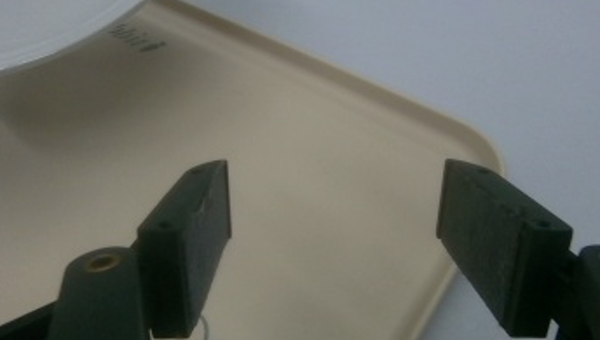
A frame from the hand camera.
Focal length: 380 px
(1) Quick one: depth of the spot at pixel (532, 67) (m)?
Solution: 0.272 m
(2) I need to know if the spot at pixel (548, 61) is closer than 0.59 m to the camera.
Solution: Yes
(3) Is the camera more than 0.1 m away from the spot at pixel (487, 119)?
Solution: Yes
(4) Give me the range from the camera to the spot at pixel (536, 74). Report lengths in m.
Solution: 0.268 m
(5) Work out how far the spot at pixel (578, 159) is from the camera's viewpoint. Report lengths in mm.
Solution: 222 mm
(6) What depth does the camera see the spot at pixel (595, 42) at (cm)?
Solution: 28.8 cm
